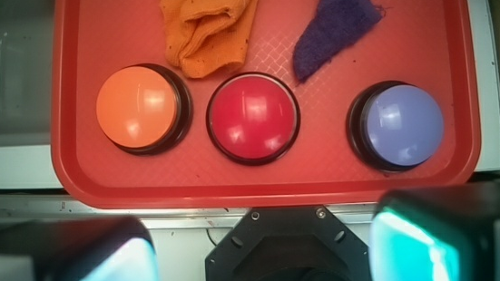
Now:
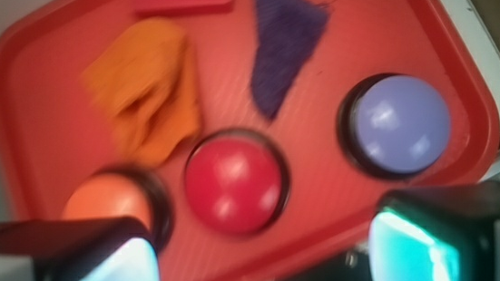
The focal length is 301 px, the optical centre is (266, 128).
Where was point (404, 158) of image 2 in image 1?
[393, 154]
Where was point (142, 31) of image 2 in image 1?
out of view
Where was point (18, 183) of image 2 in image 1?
[63, 47]
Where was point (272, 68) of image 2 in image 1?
[317, 41]
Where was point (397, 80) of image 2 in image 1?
[414, 91]
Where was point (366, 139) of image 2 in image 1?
[370, 128]
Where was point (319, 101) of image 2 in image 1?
[344, 83]
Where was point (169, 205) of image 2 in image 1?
[188, 116]
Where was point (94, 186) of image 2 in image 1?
[137, 74]
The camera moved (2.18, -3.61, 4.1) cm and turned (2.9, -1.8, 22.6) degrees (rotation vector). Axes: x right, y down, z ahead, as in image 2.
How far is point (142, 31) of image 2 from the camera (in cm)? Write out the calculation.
Same point in image 1: out of view, so can't triangulate
Estimated depth: about 27.0 cm
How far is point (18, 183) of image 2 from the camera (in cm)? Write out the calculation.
Same point in image 1: (63, 47)
Lens distortion: too large to triangulate
Estimated depth: about 27.0 cm
